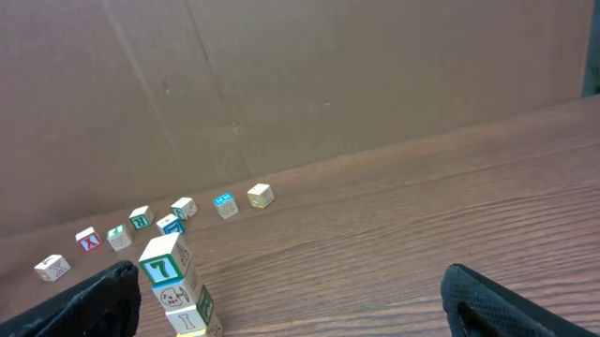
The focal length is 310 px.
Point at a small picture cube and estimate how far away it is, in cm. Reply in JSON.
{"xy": [52, 267], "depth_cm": 49.4}
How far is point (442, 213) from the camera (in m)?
0.39
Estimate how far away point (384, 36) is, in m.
0.54
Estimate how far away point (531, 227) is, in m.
0.33
